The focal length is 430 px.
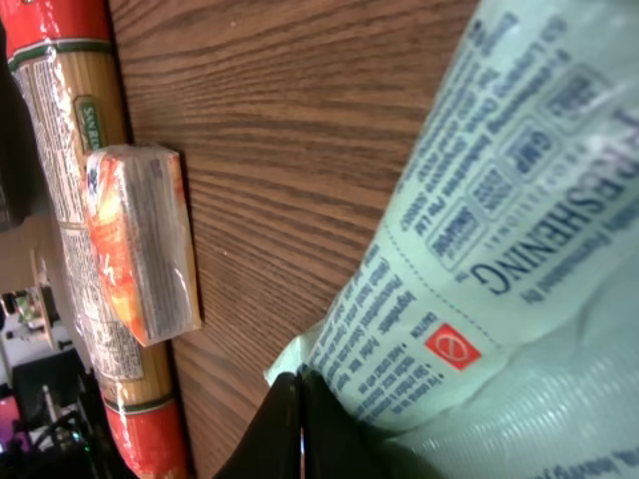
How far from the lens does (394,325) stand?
7.3 cm

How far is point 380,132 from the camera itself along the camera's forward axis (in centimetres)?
8.3

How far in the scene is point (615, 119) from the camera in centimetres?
4.8

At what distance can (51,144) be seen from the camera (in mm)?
199

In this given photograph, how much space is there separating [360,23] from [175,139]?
102 mm

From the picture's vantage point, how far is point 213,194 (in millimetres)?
147

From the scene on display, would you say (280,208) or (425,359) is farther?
(280,208)

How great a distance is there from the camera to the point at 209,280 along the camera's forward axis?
167mm

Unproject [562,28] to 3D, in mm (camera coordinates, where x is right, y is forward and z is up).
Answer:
(28, 50, 24)

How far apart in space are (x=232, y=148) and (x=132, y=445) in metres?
0.191

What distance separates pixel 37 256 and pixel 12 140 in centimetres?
44.9

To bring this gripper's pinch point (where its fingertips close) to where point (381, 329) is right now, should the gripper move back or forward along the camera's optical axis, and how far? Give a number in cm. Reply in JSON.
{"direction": "back", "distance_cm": 2.0}

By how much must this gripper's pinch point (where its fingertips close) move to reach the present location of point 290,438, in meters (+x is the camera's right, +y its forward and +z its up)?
(-0.002, -0.028, 0.004)

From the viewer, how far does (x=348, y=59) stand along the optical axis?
0.085 metres

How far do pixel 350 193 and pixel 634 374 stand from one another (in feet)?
0.189

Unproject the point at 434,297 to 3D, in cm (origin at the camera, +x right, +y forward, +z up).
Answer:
(1.8, 6.7, -0.9)

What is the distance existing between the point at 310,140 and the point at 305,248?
0.028m

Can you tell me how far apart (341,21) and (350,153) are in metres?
0.026

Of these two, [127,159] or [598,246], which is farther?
[127,159]

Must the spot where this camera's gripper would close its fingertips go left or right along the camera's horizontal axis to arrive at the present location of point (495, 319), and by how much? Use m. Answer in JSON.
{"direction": "right", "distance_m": 0.028}

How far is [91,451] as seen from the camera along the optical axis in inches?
16.12

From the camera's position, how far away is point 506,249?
59mm

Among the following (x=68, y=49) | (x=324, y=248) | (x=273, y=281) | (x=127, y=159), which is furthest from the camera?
(x=68, y=49)

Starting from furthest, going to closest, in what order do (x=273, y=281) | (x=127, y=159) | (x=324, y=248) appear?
(x=127, y=159)
(x=273, y=281)
(x=324, y=248)

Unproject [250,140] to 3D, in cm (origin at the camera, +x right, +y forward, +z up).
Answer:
(-1.9, 12.0, 2.8)

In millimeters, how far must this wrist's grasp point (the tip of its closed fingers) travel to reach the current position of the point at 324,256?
33

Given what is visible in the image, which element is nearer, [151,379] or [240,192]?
[240,192]
